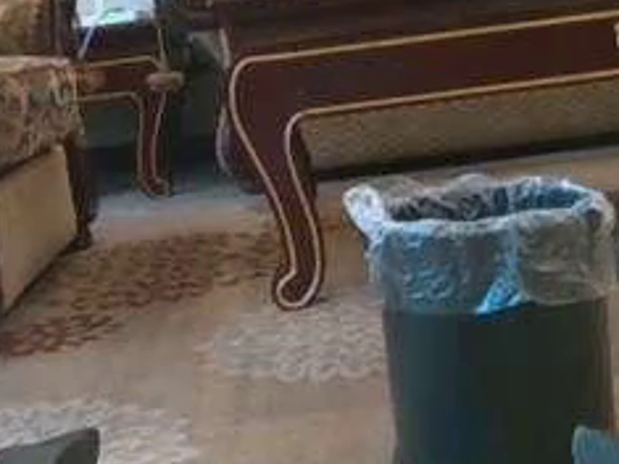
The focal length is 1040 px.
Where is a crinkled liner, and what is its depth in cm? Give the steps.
Position in the image: (472, 243)
Edge pixels: (367, 243), (612, 243)
Size in pixels = 612 − 367 = 245 px
True size ≈ 22.3 cm
Depth = focal length × true size / size in pixels = 1040 × 22.3 / 245 = 94.7 cm
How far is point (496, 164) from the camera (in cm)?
270.3
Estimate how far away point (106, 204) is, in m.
2.98
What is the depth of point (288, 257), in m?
1.69
